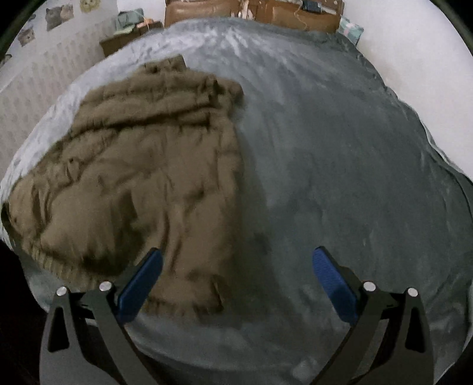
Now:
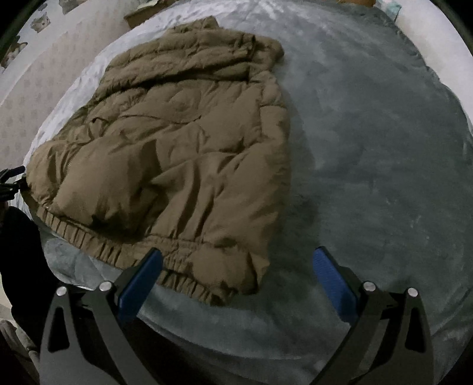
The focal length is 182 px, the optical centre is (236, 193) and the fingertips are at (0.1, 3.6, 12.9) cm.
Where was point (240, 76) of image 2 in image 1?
[201, 121]
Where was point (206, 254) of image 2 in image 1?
[178, 284]
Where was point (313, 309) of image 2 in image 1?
[277, 325]
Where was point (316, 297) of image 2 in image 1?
[277, 315]
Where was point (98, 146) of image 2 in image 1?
[81, 192]
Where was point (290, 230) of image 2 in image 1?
[246, 261]
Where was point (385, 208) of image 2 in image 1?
[336, 232]
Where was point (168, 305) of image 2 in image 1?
[151, 328]
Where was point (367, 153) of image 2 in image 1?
[317, 186]
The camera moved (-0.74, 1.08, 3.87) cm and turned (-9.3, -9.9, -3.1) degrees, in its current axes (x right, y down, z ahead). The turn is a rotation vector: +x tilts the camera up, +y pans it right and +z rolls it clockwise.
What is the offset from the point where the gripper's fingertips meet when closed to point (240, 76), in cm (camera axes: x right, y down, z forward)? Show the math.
In image 1: (201, 121)
Lens distortion: too large to triangulate
Depth by eye: about 26.2 cm
Right of the camera: about 0.6 cm
Down from the camera: about -19.7 cm
Offset = (right, down, depth) - fingertips = (0.6, -19.7, 26.2) - (0.1, 3.6, 12.9) = (0.5, -23.3, 13.3) cm
Would the fingertips close on that exact spot? no
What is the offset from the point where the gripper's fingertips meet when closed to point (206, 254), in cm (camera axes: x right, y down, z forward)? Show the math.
In image 1: (178, 284)
Lens distortion: too large to triangulate
Depth by eye: about 13.5 cm
Right of the camera: about -2.4 cm
Down from the camera: about 4.7 cm
Offset = (right, down, depth) - fingertips = (-2.4, 4.7, 13.5) - (0.1, 3.6, 12.9) = (-2.5, 1.1, 0.6) cm
Would the fingertips close on that exact spot? maybe
